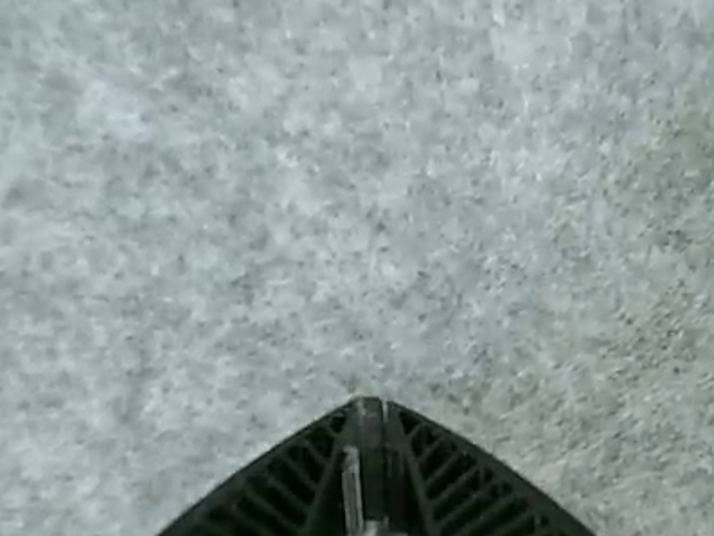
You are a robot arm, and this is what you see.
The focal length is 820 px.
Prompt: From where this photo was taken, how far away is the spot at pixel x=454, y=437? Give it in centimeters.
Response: 11.4 cm, roughly.

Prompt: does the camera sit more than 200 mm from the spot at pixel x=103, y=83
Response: nope

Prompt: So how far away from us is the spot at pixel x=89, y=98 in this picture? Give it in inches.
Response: 4.6 in or so.

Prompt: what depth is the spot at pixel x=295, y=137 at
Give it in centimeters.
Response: Maybe 12.2 cm.

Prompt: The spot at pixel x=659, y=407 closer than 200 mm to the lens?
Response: yep

